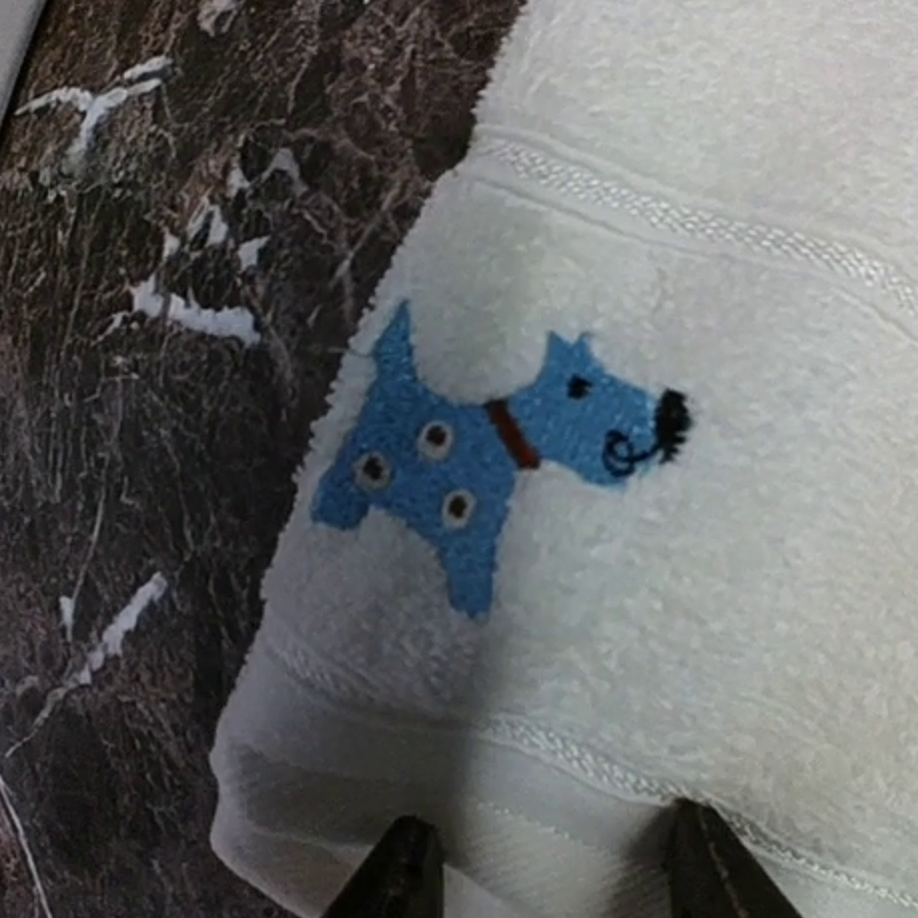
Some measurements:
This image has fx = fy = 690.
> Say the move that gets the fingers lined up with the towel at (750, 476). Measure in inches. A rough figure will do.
Correction is 1 in to the right and 2 in up.
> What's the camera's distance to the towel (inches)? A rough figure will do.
3 in or so.
